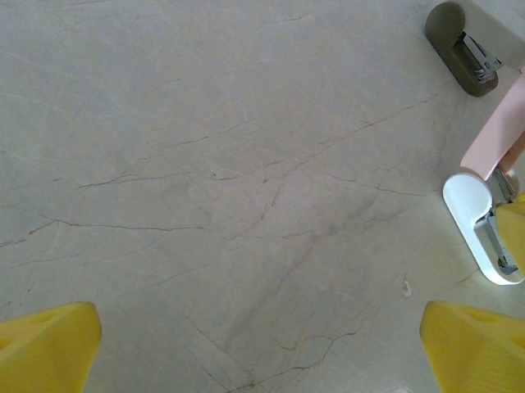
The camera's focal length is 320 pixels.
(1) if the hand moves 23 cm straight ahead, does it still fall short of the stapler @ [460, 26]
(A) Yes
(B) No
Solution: (B)
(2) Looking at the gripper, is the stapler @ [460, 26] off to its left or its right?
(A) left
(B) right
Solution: (B)
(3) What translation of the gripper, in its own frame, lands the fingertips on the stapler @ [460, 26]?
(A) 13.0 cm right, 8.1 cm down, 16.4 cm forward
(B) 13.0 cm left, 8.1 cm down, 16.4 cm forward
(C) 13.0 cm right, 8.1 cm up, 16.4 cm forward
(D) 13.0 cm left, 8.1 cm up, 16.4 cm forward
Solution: (C)
